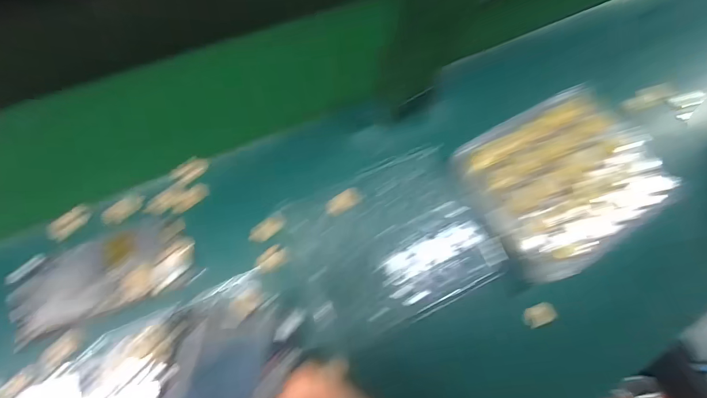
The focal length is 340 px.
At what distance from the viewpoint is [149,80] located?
0.45m

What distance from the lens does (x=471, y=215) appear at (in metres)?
0.34

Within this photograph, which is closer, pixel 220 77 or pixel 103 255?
pixel 103 255

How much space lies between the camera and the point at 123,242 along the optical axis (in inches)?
11.27

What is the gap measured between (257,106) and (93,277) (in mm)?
366

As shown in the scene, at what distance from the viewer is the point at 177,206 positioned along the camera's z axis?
305mm

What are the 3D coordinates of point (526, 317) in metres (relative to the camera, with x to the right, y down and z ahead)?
(0.161, 0.111, 0.320)

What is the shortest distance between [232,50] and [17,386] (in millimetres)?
474

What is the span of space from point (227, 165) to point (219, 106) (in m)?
0.23

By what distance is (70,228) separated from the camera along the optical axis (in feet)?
0.93

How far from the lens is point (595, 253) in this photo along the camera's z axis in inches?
12.15

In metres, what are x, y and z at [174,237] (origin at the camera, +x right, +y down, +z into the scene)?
(-0.161, 0.035, 0.297)

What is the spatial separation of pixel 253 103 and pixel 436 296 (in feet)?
1.38

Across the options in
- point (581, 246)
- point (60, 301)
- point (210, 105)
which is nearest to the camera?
point (60, 301)

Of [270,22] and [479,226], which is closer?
[479,226]

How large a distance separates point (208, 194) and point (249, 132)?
260mm

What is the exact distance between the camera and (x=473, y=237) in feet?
1.10

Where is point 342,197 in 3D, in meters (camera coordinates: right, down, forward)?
(-0.011, -0.001, 0.323)

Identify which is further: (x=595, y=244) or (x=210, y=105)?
(x=210, y=105)

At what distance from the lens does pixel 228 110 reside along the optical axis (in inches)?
21.16

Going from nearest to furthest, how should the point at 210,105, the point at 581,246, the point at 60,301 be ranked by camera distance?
1. the point at 60,301
2. the point at 581,246
3. the point at 210,105

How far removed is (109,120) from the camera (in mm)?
420

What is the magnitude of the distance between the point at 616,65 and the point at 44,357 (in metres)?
1.68
